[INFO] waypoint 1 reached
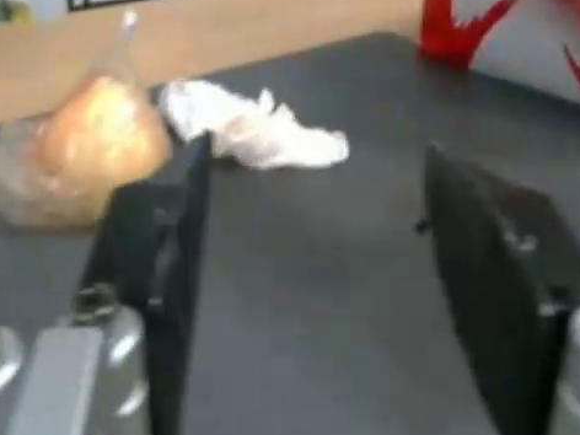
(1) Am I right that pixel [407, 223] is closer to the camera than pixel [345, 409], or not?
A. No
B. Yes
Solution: A. No
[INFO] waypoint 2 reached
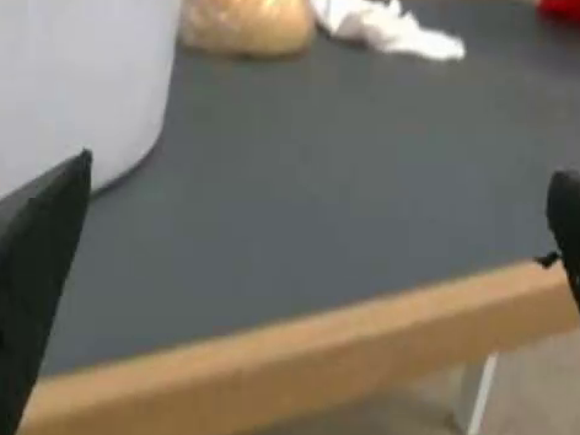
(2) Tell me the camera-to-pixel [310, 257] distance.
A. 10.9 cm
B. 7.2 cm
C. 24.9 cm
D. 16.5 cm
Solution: C. 24.9 cm
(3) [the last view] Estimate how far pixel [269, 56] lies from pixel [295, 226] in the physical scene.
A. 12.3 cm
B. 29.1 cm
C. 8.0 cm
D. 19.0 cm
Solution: D. 19.0 cm
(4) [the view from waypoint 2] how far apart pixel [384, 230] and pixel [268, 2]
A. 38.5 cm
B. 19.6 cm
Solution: B. 19.6 cm
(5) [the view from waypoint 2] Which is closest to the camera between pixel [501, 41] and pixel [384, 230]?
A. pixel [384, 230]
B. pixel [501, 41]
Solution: A. pixel [384, 230]
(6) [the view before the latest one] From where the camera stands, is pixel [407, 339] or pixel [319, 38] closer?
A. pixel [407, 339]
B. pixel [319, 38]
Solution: A. pixel [407, 339]
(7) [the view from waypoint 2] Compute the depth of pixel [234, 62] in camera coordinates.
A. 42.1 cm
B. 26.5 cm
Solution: A. 42.1 cm
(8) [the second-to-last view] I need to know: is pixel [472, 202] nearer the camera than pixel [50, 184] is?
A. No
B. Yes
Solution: B. Yes
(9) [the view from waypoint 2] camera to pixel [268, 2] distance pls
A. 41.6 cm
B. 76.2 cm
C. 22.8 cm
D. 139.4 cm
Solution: A. 41.6 cm
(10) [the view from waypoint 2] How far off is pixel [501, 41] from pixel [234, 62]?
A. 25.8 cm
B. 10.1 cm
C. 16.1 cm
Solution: A. 25.8 cm
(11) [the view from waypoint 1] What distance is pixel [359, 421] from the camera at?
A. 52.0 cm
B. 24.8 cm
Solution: B. 24.8 cm
